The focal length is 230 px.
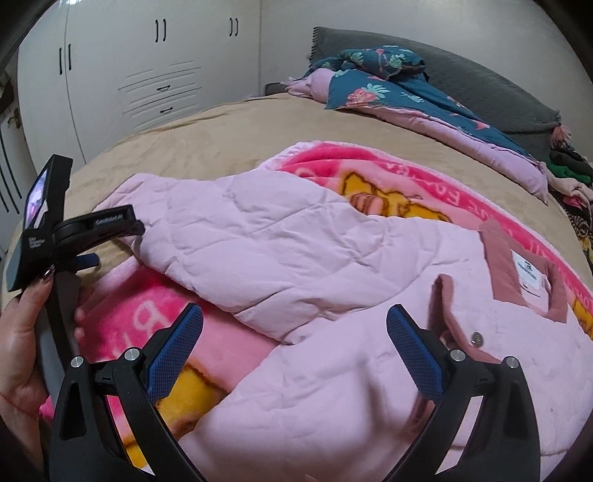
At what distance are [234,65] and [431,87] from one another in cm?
192.4

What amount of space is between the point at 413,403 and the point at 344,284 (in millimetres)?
109

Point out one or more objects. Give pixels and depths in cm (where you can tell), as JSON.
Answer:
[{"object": "jacket", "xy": [296, 259], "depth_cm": 18.9}, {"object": "collar", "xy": [519, 270]}, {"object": "bright pink blanket", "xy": [148, 315], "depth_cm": 17.2}]

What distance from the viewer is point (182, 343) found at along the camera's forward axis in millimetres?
85

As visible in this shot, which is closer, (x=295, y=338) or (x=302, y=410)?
(x=302, y=410)

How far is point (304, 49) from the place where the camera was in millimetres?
1610

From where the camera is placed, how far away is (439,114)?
0.76 meters

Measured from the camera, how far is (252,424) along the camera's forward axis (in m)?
0.10

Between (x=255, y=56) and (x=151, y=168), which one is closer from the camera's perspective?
(x=151, y=168)

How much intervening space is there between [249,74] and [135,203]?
2.50 meters

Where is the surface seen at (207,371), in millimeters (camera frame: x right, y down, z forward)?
(-69, 100, 149)

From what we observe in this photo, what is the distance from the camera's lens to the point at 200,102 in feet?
5.71

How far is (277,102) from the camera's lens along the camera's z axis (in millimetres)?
1027

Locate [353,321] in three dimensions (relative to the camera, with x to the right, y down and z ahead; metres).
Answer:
(0.044, 0.058, 0.160)

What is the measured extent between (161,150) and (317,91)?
0.93 metres

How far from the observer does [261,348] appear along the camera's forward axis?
0.559 ft

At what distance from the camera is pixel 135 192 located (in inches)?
12.83
